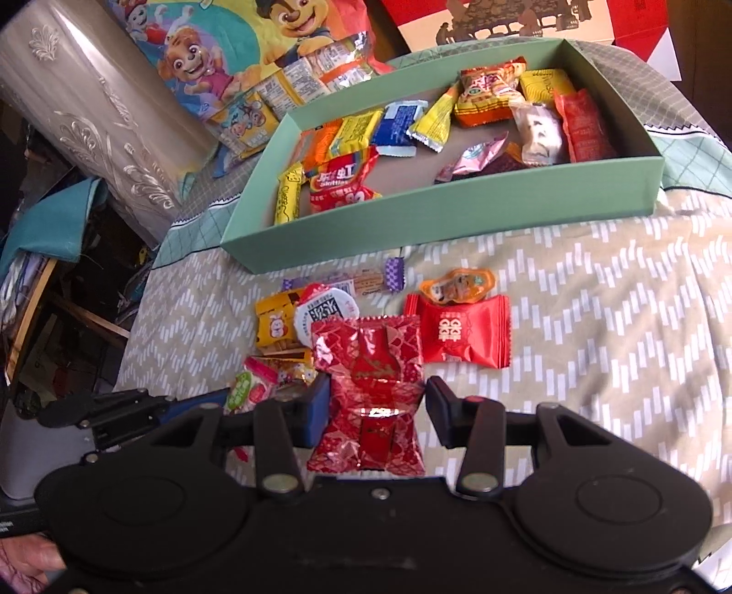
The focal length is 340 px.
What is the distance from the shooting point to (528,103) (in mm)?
259

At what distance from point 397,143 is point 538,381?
270mm

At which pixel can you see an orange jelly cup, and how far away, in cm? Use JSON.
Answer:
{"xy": [457, 285], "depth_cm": 22.2}

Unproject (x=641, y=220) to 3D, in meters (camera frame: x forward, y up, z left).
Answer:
(0.179, 0.056, -0.182)

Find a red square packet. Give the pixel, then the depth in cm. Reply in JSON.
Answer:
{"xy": [462, 333], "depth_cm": 20.6}

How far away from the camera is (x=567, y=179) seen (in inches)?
7.35

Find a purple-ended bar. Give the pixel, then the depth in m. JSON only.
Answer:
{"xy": [366, 278], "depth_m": 0.266}

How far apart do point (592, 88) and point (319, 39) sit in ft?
1.162

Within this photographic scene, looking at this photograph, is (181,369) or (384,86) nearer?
(181,369)

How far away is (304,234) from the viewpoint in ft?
0.902

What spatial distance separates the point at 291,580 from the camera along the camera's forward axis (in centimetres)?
3.4

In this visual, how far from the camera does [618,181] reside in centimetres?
17.6

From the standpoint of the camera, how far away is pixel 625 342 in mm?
168

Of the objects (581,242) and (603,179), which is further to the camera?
(581,242)

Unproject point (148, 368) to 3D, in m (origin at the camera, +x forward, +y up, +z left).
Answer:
(0.362, -0.086, 0.299)

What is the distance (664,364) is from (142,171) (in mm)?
821

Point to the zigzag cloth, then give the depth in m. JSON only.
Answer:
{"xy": [617, 343], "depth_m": 0.169}

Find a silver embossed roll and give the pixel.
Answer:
[92, 114]

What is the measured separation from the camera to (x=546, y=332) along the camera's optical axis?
0.197 m

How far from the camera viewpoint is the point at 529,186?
0.199 m

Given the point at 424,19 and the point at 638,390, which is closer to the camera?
the point at 638,390

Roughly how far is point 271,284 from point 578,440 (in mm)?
304

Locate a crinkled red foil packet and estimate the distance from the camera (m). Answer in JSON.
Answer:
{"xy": [366, 365], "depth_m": 0.134}
